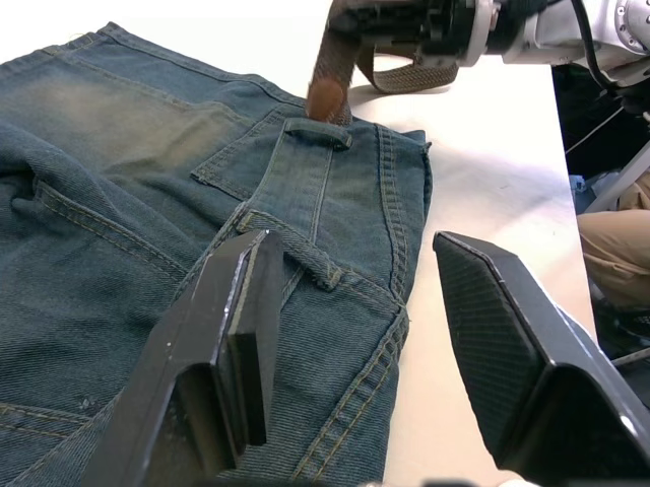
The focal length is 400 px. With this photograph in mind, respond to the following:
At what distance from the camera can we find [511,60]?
29.2 cm

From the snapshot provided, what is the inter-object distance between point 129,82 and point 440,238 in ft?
1.10

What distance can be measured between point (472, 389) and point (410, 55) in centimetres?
29.0

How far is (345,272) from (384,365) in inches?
2.12

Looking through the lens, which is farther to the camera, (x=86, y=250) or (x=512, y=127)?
(x=512, y=127)

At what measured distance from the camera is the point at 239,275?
70 mm

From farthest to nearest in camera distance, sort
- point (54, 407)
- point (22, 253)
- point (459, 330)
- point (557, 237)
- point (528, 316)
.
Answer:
point (557, 237) → point (22, 253) → point (54, 407) → point (459, 330) → point (528, 316)

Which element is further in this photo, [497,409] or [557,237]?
[557,237]

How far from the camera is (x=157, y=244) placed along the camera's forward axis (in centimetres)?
20.7

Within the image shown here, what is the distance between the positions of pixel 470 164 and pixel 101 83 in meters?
0.32

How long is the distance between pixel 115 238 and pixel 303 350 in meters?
0.12

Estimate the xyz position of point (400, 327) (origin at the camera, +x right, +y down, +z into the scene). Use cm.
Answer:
(4.0, 4.4, 20.5)

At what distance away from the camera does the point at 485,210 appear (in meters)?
0.30

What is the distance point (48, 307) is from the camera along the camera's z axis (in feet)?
0.58

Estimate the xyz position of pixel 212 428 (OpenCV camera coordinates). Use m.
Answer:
(-0.017, 0.029, 0.062)

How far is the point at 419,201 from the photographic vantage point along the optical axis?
11.06 inches

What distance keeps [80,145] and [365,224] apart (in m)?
0.21

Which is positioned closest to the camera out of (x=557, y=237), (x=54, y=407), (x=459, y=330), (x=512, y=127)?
(x=459, y=330)

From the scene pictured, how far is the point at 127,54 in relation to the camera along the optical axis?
1.226 feet

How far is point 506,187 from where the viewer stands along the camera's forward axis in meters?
0.32

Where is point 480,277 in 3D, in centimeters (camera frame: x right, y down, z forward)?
(3.0, 0.7, 7.4)

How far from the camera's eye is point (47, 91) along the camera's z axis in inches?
12.20

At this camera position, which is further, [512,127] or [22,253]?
[512,127]
